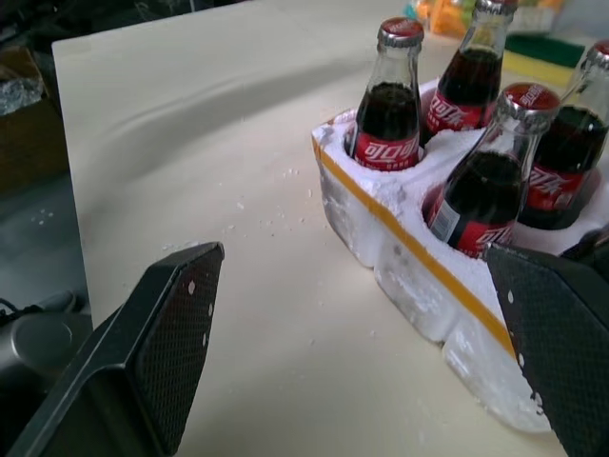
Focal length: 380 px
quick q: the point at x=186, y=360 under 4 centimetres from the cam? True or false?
false
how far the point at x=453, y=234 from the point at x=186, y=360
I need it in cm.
19.9 centimetres
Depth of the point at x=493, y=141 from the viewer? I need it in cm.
19.5 centimetres
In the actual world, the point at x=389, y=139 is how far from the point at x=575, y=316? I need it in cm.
21.4 centimetres
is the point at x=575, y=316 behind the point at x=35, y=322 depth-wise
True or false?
false
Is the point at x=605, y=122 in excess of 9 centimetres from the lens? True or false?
true
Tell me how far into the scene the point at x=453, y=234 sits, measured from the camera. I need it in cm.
23.2 centimetres
